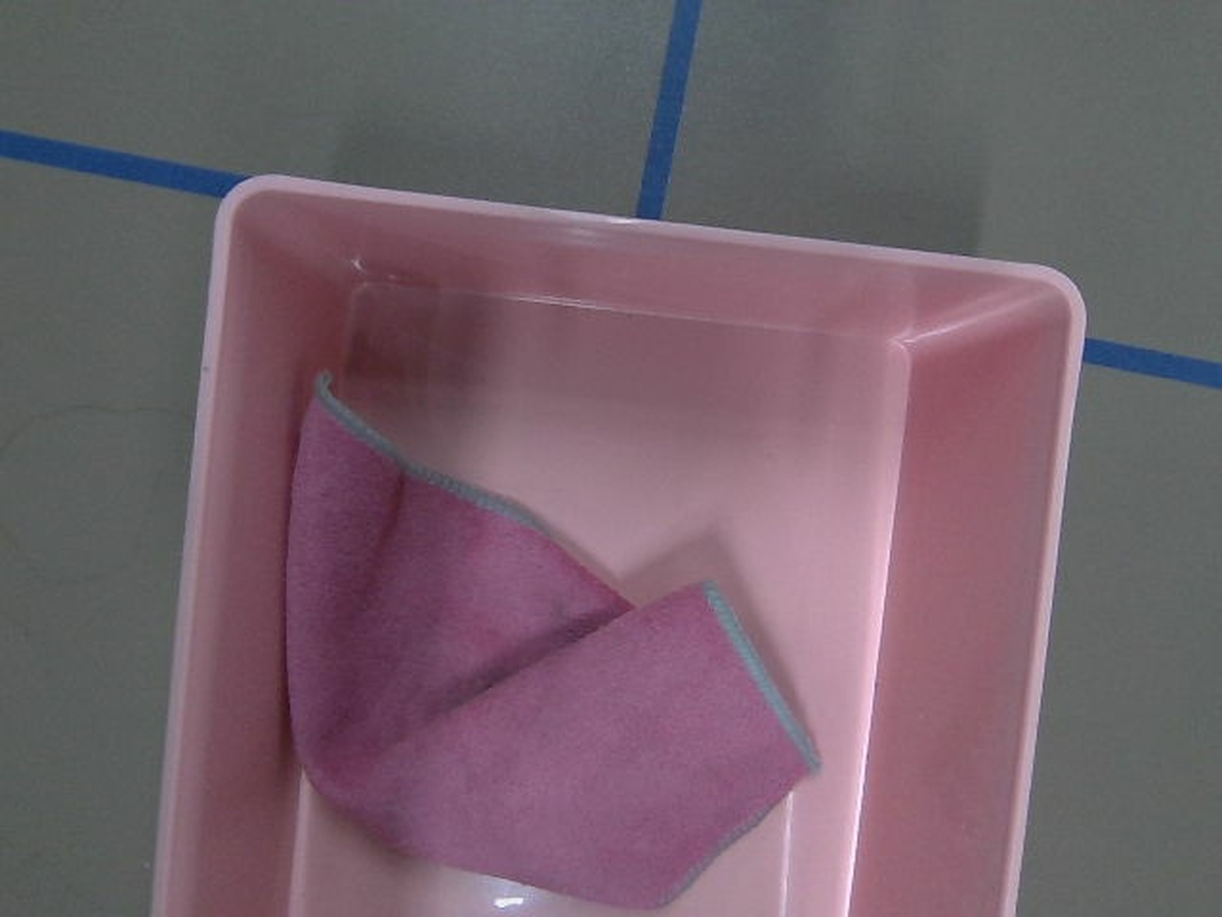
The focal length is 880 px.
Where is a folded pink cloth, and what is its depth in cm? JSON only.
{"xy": [518, 746], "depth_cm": 31.8}
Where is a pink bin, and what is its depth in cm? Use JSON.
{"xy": [974, 575], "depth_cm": 29.0}
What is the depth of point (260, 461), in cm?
27.8
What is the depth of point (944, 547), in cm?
31.1
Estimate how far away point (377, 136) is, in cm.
34.3
